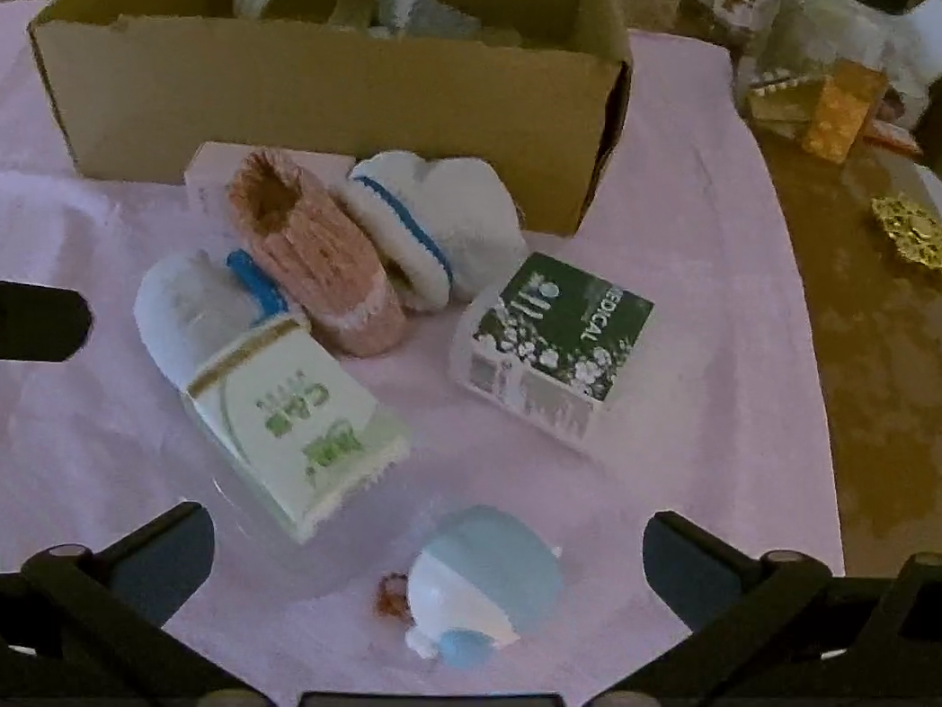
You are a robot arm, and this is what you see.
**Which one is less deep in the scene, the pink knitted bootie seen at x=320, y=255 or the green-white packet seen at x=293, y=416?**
green-white packet

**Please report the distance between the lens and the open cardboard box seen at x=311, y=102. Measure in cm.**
27.9

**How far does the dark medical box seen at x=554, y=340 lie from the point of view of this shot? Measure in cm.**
24.0

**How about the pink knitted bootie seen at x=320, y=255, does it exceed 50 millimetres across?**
no

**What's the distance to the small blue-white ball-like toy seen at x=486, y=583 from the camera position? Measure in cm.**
18.8

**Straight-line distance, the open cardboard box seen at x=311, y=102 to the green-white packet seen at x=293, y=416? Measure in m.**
0.155

